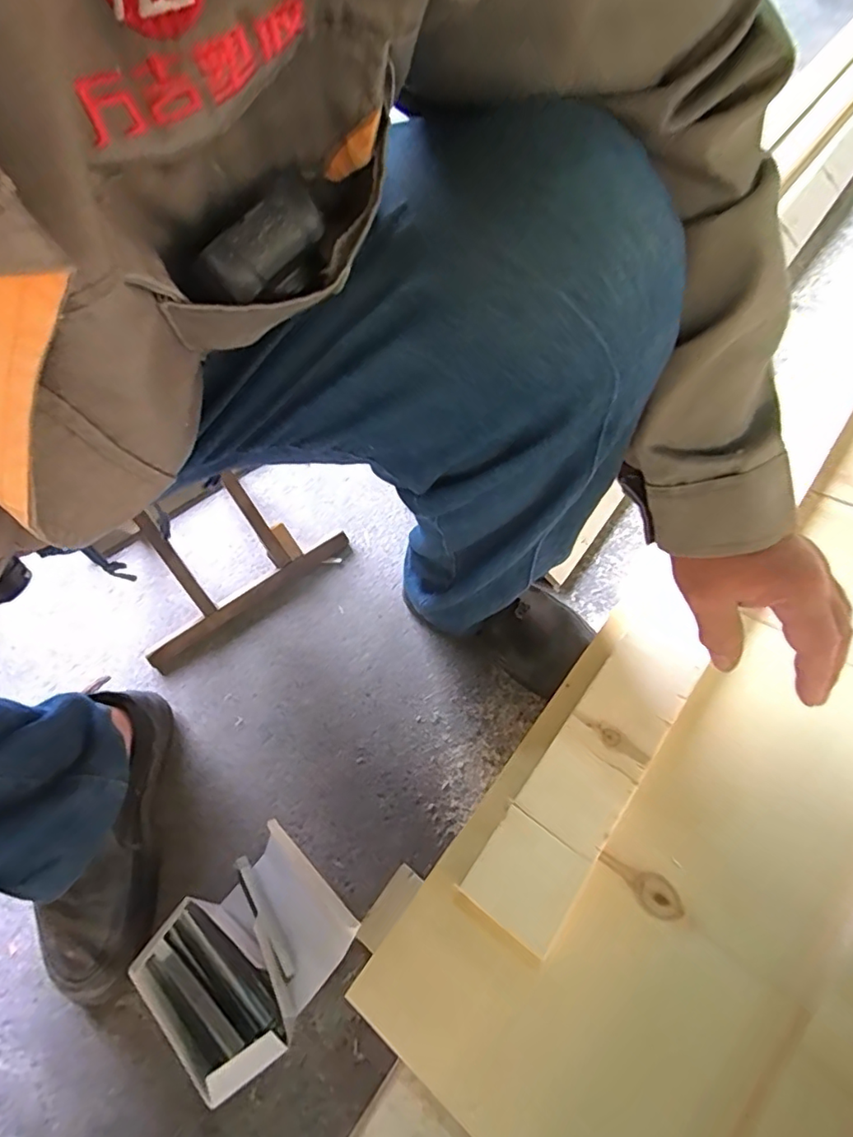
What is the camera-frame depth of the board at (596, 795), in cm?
45.3
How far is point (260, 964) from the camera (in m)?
0.445
